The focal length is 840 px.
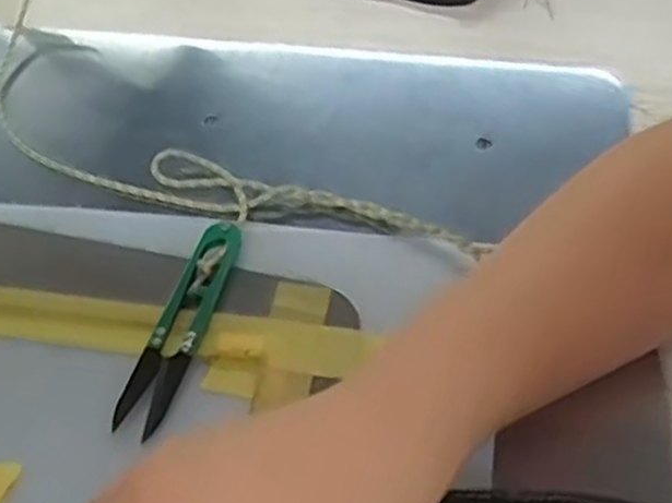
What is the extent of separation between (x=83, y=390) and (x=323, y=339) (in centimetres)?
10.2

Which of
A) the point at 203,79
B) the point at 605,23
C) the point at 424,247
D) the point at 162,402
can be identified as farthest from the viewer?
the point at 605,23

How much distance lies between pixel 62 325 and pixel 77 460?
65mm

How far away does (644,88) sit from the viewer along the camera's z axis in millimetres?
483

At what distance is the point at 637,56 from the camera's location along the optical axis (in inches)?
19.90

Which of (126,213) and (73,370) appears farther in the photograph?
(126,213)

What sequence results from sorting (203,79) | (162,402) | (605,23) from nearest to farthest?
1. (162,402)
2. (203,79)
3. (605,23)

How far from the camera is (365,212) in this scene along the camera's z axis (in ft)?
1.351

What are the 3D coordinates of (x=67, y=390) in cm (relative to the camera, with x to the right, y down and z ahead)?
(-11.2, 5.7, 35.5)

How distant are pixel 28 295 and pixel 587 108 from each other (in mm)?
312

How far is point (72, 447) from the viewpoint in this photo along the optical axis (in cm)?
33.9

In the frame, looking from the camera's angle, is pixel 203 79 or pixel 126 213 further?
pixel 203 79

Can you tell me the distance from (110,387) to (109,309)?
0.039m

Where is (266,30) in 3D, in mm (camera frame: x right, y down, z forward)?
(-47, -150, 561)

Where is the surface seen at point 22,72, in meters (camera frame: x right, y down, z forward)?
(-0.181, -0.103, 0.481)

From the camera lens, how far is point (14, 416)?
350 mm

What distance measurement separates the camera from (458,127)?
45.4cm

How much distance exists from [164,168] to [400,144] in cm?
12.6

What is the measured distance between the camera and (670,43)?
51.5 centimetres

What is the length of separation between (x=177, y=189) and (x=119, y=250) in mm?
45

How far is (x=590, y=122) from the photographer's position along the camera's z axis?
47.0 centimetres

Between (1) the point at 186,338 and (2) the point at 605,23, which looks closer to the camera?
(1) the point at 186,338

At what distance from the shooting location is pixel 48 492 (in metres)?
0.329
